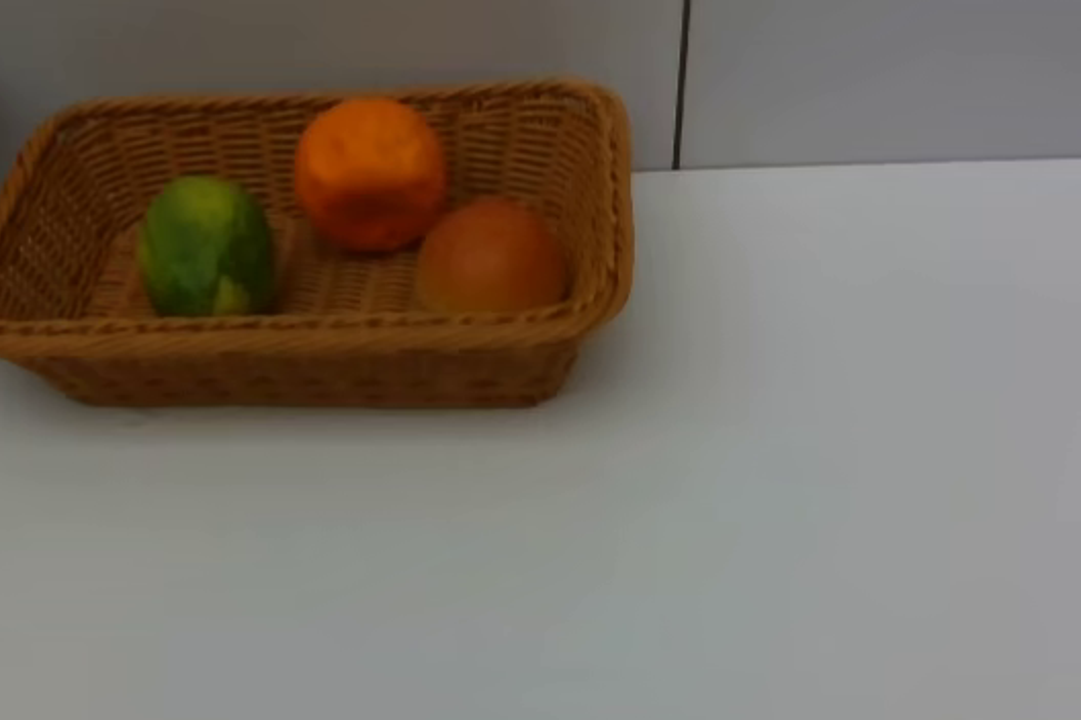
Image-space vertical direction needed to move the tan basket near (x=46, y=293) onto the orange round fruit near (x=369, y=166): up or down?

up

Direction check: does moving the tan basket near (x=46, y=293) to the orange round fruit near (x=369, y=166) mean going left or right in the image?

right

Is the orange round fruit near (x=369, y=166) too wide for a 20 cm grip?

nope

